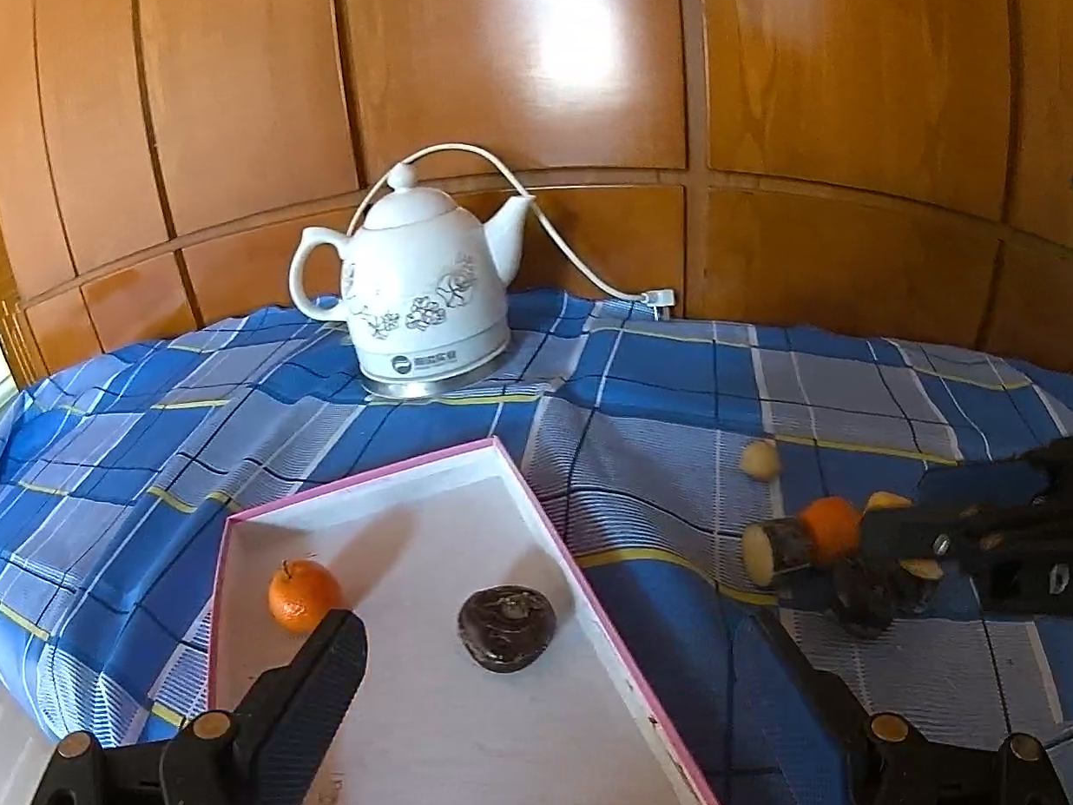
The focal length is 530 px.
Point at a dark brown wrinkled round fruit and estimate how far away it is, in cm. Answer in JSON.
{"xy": [504, 629], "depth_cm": 23.0}
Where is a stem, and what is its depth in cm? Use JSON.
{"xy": [286, 570], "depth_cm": 24.8}
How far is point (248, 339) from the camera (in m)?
0.64
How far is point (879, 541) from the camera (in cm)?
15.6
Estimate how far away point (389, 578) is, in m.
0.29
